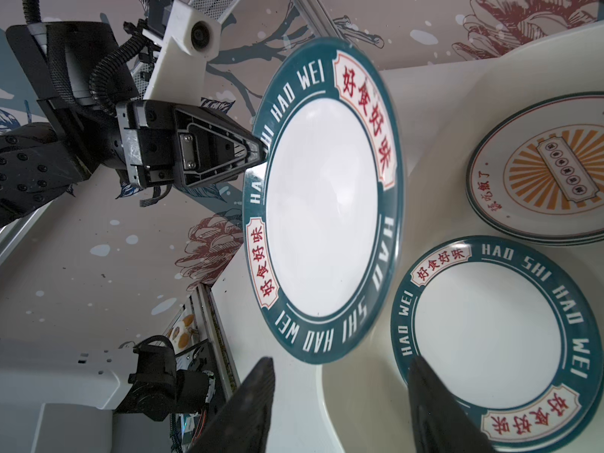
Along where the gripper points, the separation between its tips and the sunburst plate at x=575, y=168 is 21.0 cm.
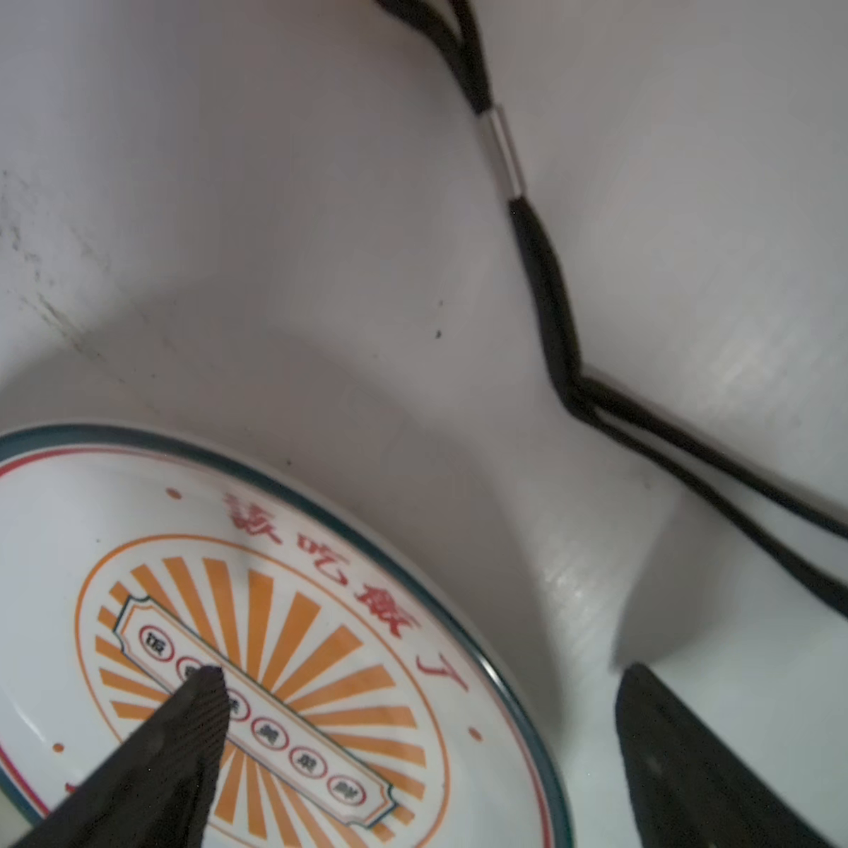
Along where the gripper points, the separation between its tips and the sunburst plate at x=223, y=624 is 2.3 cm.
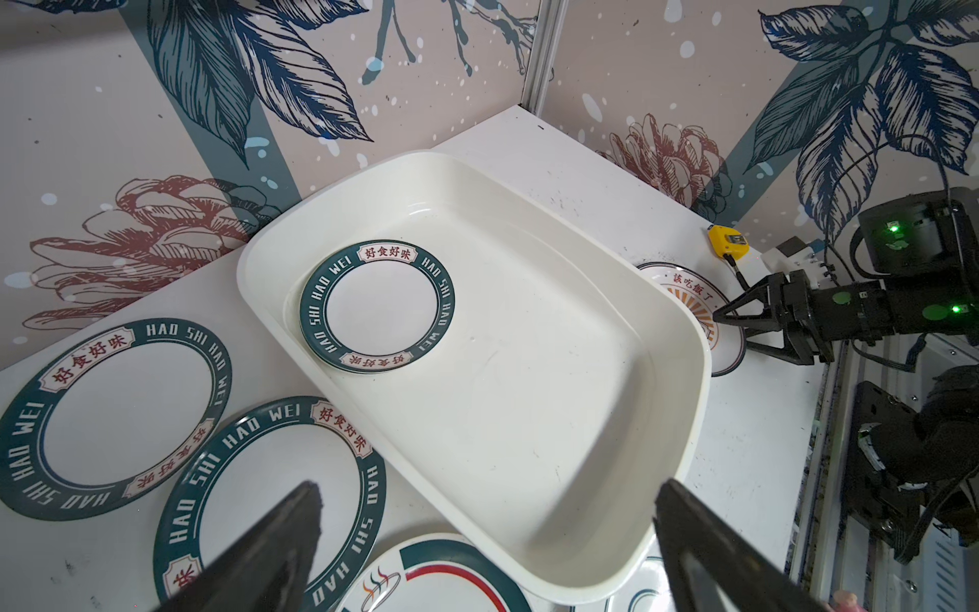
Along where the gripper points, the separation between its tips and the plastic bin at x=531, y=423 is 22.3 cm.
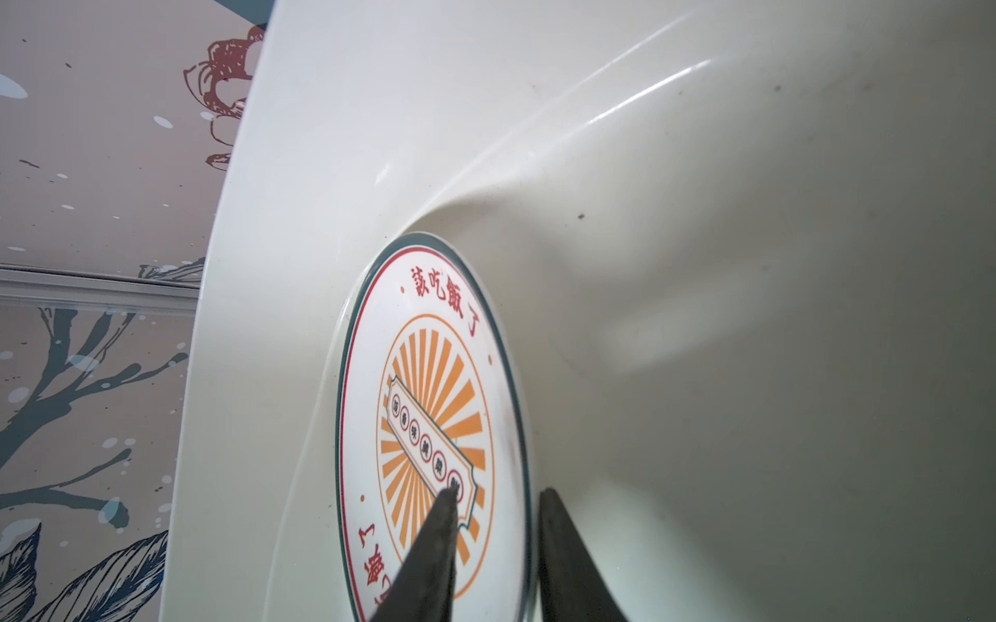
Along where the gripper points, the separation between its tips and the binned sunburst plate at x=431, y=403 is 5.9 cm.
